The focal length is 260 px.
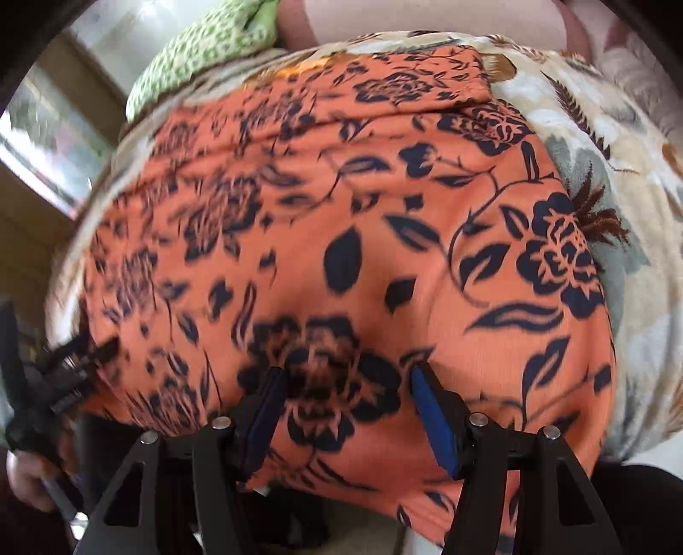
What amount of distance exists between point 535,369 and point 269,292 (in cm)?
14.2

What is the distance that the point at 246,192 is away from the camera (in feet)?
0.577

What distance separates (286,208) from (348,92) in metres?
0.160

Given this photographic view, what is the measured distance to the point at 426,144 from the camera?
15.0 cm

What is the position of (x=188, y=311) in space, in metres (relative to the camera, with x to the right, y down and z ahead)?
(-0.106, 0.007, 0.153)

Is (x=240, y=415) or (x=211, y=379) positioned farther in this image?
(x=211, y=379)

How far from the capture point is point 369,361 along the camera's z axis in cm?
11.8

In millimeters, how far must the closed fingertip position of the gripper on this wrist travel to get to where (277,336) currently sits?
41

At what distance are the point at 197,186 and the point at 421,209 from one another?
204 mm

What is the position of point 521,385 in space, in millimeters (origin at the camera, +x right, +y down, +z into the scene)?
(80, 39, 96)

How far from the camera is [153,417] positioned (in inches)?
5.70

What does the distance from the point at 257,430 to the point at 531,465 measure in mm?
90

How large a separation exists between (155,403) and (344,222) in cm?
18.6

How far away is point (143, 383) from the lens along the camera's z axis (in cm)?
15.1

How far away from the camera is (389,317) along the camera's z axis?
4.79 inches

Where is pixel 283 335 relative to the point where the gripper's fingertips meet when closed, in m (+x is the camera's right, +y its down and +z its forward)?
(-0.034, -0.019, 0.002)

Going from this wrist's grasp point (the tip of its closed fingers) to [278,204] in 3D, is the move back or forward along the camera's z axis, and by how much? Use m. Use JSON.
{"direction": "forward", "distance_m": 0.034}

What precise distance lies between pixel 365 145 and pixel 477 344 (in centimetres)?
15.1

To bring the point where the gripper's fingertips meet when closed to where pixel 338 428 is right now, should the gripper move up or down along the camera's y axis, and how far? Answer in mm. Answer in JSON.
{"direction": "down", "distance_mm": 24}

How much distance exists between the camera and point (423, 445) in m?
0.103

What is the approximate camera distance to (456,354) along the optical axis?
0.109 metres

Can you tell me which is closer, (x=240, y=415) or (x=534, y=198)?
(x=240, y=415)

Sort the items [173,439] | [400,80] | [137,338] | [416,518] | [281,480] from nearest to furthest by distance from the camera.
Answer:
[173,439]
[416,518]
[281,480]
[137,338]
[400,80]

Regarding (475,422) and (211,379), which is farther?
(211,379)

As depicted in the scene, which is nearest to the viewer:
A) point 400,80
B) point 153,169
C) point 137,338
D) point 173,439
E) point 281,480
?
point 173,439

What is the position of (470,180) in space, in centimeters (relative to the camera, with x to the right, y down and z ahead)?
(7.3, -7.1, 13.0)

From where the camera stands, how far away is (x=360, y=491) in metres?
0.114
